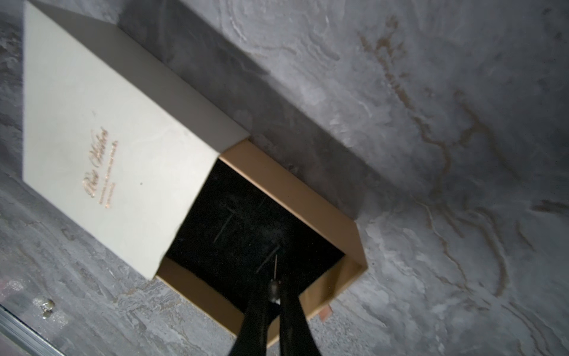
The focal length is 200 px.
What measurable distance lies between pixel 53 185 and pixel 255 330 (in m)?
0.126

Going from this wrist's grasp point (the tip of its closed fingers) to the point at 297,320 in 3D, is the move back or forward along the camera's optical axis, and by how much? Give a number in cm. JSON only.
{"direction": "back", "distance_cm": 2.8}

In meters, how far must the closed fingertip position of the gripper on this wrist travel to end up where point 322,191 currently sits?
0.051

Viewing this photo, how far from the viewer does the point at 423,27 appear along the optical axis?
7.8cm

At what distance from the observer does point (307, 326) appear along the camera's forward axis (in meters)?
0.066

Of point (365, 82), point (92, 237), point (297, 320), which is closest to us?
point (297, 320)

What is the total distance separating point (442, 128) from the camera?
0.286 ft

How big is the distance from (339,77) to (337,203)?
0.059m

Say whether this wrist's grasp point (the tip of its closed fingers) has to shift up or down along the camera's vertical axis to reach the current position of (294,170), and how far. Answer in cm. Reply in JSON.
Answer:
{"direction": "up", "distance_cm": 5.3}

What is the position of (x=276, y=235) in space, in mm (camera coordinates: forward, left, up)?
(103, 0, -29)

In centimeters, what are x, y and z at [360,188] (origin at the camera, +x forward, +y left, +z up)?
(10.4, -4.4, -0.7)

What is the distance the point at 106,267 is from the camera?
0.604 feet

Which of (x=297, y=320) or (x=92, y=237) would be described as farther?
(x=92, y=237)

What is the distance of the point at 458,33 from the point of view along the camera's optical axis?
7.6 centimetres

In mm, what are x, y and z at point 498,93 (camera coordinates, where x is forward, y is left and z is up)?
(79, -89, 30)

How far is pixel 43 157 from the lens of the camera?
9.9cm

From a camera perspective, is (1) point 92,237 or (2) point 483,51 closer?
(2) point 483,51

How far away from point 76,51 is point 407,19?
128 mm

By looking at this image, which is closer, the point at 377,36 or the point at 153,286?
the point at 377,36

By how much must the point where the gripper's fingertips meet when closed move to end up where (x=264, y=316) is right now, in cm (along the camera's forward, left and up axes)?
(-2.7, 0.4, 0.5)

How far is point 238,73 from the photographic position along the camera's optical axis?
9.9cm

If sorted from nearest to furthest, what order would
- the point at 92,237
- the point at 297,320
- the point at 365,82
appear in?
1. the point at 297,320
2. the point at 365,82
3. the point at 92,237

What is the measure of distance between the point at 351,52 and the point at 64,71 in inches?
4.65

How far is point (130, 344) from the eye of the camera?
0.223m

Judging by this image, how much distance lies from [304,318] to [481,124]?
102 millimetres

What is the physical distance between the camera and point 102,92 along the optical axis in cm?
7.9
